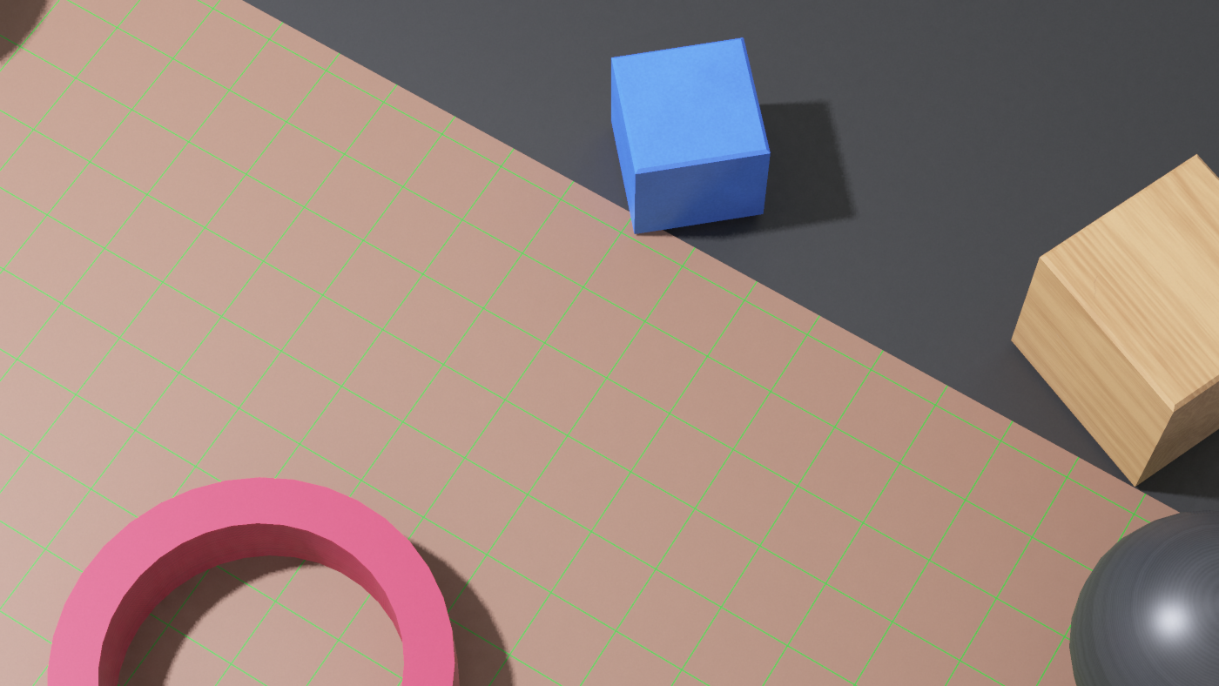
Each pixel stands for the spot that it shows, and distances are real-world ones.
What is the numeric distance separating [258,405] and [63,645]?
0.293ft

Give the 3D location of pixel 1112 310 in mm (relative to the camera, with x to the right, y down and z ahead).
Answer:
(127, -8, 633)

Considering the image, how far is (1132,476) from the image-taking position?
66.6 centimetres

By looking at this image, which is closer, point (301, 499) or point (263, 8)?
point (301, 499)

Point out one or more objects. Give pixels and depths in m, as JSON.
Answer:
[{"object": "block", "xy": [689, 135], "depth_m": 0.673}]

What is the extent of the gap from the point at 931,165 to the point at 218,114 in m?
0.204

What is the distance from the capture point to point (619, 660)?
64.9 cm

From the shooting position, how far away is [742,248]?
700 millimetres

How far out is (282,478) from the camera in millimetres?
671

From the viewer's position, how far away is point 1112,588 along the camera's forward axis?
602mm

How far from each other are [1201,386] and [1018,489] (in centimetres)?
6.5

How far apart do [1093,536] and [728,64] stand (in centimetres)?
16.0

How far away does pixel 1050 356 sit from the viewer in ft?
2.195

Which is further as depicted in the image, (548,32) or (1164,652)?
(548,32)

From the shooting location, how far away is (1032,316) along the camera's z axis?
66.5cm

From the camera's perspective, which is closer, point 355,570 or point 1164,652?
point 1164,652

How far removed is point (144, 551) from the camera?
0.636 metres

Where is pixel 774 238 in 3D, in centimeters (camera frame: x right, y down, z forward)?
(4.6, -2.9, 70.2)
